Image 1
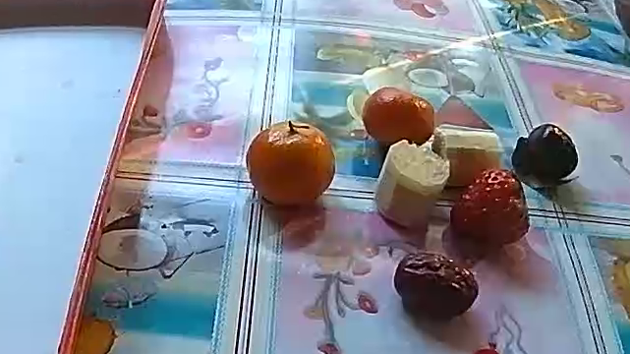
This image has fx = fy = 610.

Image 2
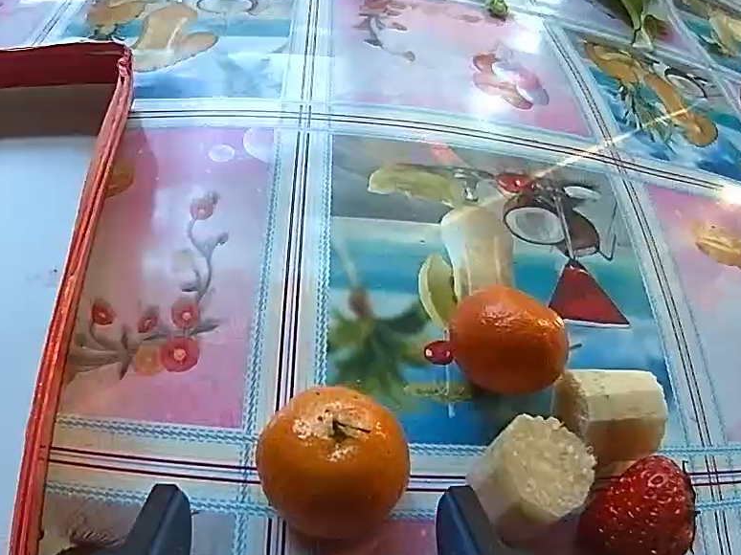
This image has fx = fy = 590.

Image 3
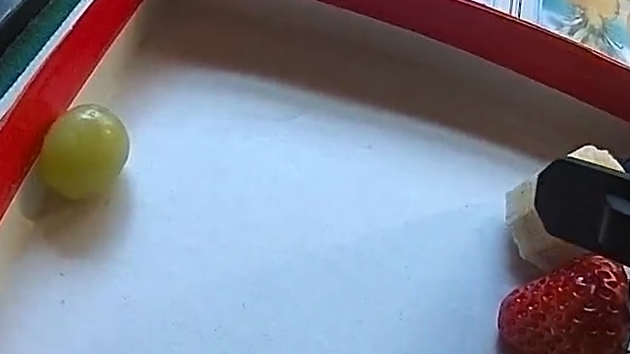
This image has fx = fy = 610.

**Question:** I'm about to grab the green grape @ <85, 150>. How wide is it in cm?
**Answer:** 2.2 cm

